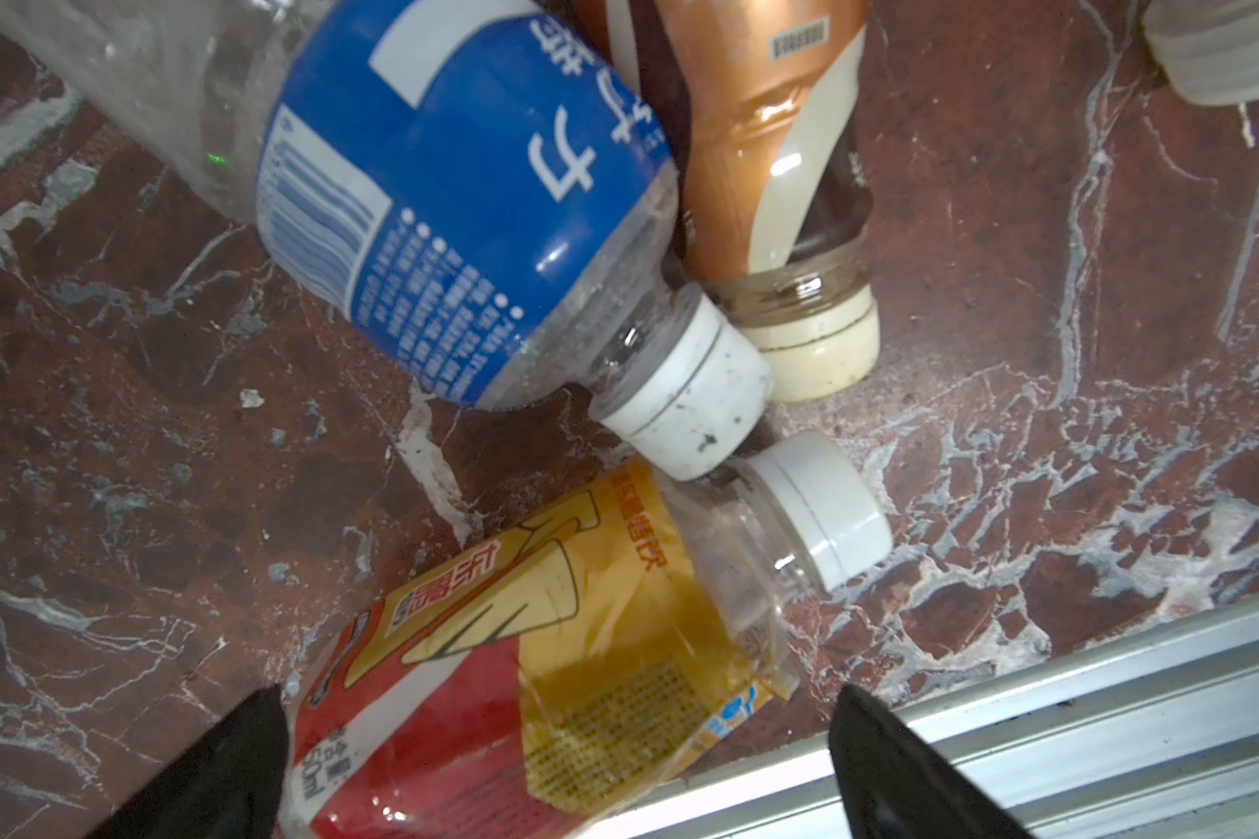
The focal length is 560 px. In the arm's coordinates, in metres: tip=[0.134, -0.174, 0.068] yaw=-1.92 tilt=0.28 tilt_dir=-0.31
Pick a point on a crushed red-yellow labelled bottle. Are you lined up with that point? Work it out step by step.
Crushed red-yellow labelled bottle: at (540, 686)
Where the gripper would land: (552, 702)
Error right in the picture: about -0.003 m
Error up in the picture: about 0.001 m
Picture right, in the arm's axes = (cos(yaw), sin(yaw)) = (cos(-1.92), sin(-1.92)) = (-0.342, -0.940)
Picture up, in the arm's axes = (-sin(yaw), cos(yaw)) = (0.940, -0.342)
Move = error right * picture right + error up * picture up = -0.003 * (-0.342, -0.940) + 0.001 * (0.940, -0.342) = (0.002, 0.002) m
New position = tip + move = (0.134, -0.174) + (0.002, 0.002) = (0.136, -0.172) m
Length of the move = sqrt(0.002^2 + 0.002^2) = 0.003 m
Lined up (within 0.02 m)? 0.003 < 0.02, so yes
